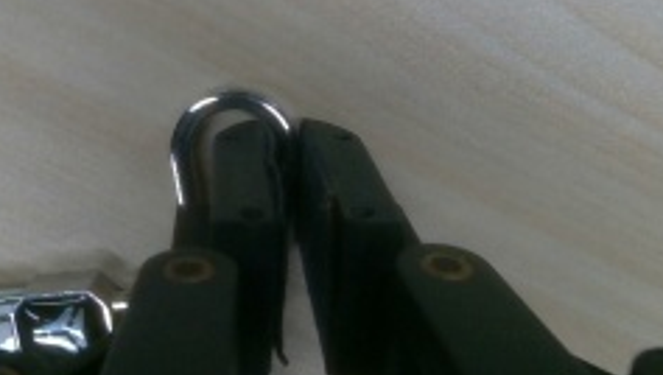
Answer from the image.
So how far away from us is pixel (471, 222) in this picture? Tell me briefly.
In camera coordinates, pixel (471, 222) has a depth of 11.6 centimetres.
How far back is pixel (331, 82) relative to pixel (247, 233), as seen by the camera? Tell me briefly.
Along the optical axis, pixel (331, 82) is offset behind pixel (247, 233) by 3.2 centimetres.
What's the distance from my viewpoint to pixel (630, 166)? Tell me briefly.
The z-distance from the camera to pixel (630, 166) is 11.5 centimetres.
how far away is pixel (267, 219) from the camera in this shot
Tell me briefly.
Pixel (267, 219) has a depth from the camera of 7.3 centimetres.
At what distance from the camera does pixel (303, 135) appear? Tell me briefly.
Relative to the camera, pixel (303, 135) sits at a depth of 9.8 centimetres.
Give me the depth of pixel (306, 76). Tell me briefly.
Seen from the camera, pixel (306, 76) lies at a depth of 10.3 centimetres.
